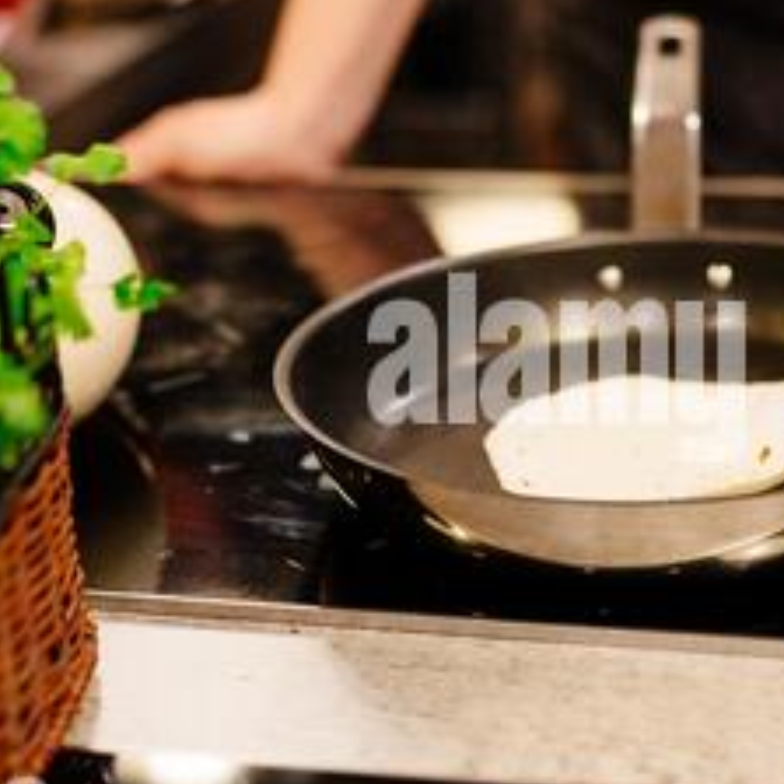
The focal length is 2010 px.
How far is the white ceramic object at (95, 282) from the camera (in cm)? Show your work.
Edge pixels: (40, 171), (85, 418)
Actual span ≈ 15.3 cm
Span in the image = √((85 − 40)² + (418 − 171)²) = 251 px
Depth = focal length × actual span ÷ span in the image = 2010 × 15.3 ÷ 251 = 122.5 cm
